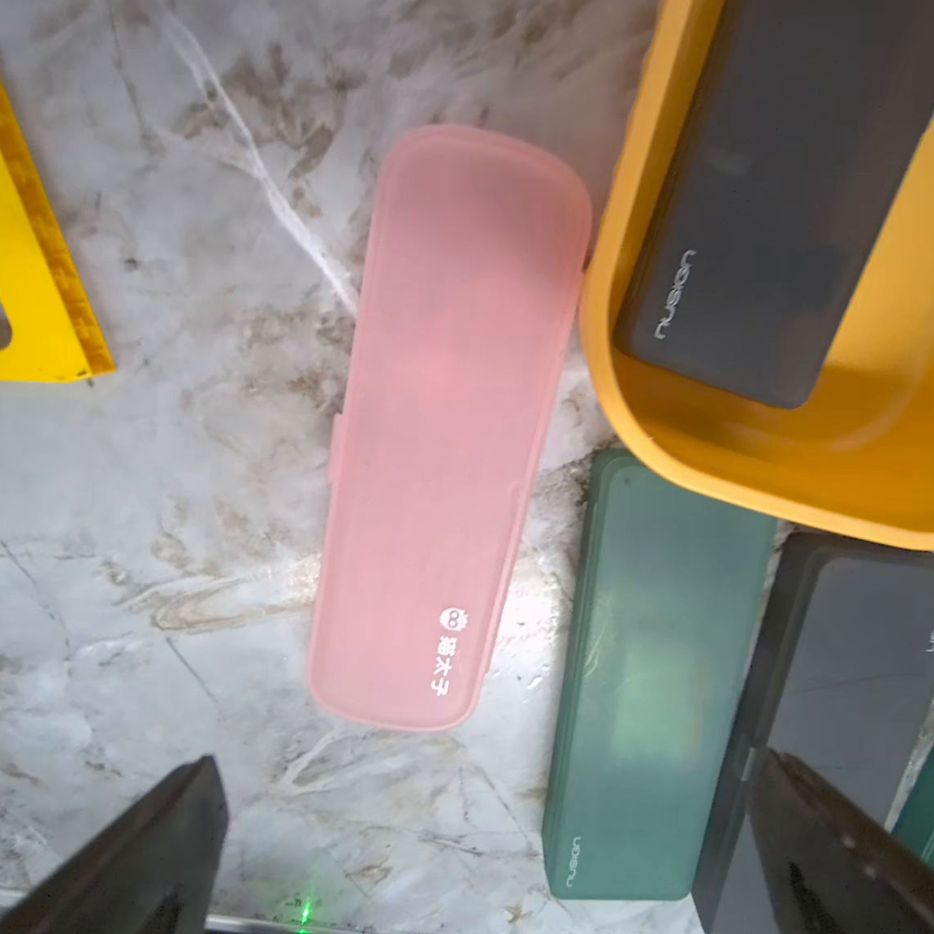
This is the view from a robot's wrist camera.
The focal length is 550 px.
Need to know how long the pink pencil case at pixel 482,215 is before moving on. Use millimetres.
216 millimetres or so.
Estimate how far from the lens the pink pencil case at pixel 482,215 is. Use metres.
0.193 metres or so.
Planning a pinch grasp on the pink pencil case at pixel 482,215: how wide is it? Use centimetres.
I'd put it at 7.5 centimetres.
